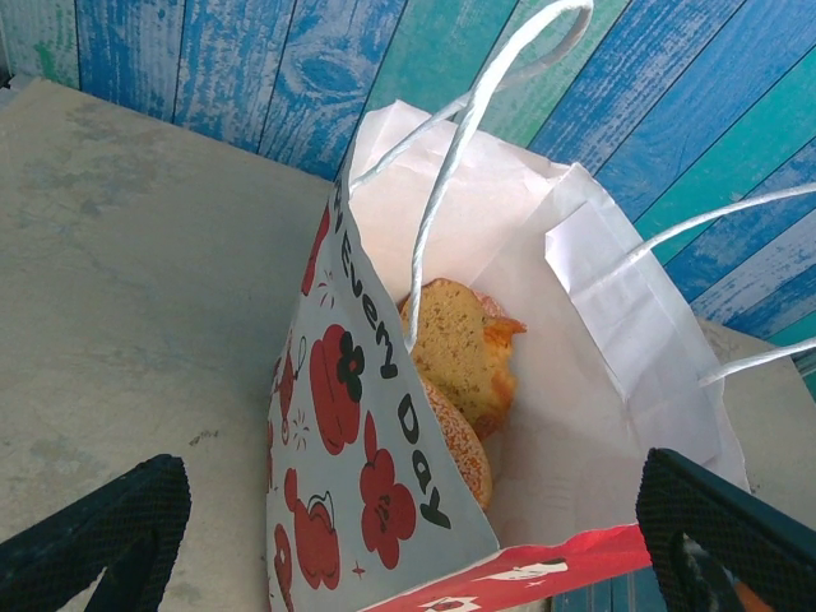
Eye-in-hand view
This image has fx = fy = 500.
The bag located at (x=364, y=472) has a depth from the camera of 0.194 meters.
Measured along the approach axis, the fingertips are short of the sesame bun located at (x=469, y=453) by 0.137 meters.
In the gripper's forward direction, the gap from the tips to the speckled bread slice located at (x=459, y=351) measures 0.205 meters.
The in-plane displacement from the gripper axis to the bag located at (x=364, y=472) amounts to 0.019 meters left and 0.073 meters down.
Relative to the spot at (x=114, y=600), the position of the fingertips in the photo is higher.
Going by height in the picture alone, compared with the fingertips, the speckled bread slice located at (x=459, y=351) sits higher.
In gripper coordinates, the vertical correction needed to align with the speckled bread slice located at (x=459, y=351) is 0.100 meters down.
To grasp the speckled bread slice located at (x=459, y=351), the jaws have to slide right.
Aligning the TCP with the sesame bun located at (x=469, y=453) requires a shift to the right.
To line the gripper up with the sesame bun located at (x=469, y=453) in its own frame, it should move 0.031 meters right and 0.123 meters down.
